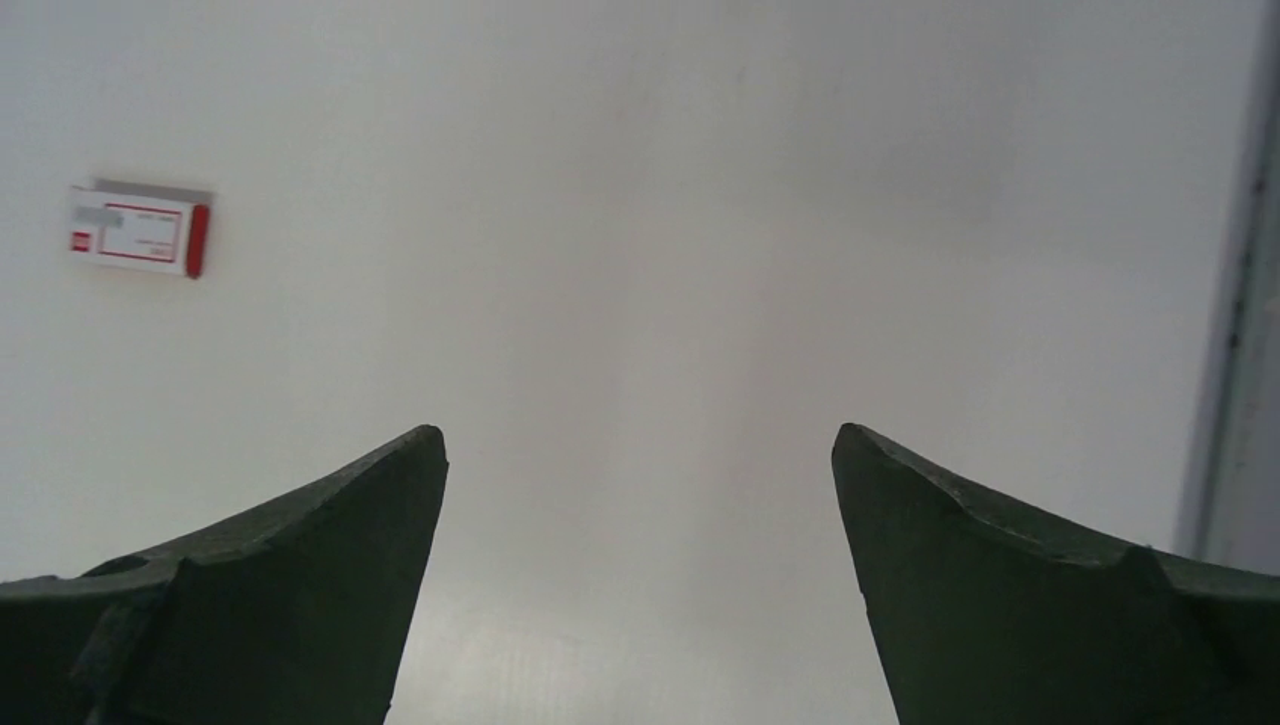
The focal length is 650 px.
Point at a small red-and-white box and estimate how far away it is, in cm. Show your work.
Location: (135, 233)
Edge pixels: (71, 221), (203, 240)
Span in pixels = √((203 - 71)² + (240 - 221)²) = 133 px
Real span ≈ 7.1 cm
Distance = focal length · real span / span in pixels = 650 · 7.1 / 133 = 34.7 cm
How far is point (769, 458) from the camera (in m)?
0.323
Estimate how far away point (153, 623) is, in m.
0.060
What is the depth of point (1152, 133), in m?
0.318
